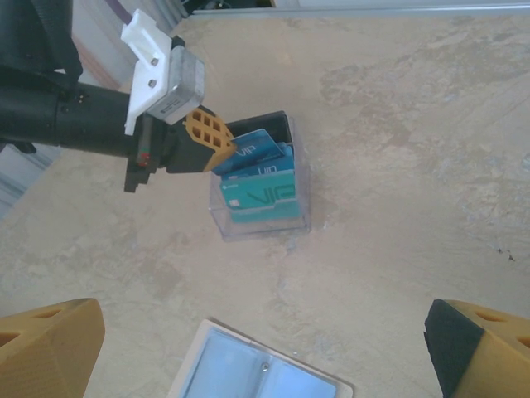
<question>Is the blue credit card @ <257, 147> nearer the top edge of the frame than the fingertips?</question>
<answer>yes</answer>
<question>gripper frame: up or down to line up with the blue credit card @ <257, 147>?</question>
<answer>down</answer>
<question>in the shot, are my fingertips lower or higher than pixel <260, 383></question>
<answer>higher</answer>
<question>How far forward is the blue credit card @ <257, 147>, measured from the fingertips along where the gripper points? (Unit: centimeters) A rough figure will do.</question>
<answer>26 centimeters</answer>
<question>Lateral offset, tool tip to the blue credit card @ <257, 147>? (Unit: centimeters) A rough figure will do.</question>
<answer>1 centimeter left</answer>
